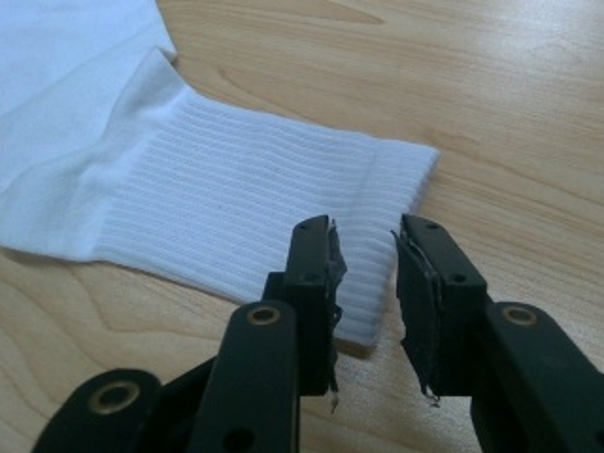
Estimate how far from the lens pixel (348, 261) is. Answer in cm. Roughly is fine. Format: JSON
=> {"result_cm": 11}
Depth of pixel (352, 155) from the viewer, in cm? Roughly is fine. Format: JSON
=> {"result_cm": 15}
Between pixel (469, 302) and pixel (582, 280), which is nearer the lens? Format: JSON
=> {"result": "pixel (469, 302)"}
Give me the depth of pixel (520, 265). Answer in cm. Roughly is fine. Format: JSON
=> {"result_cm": 13}
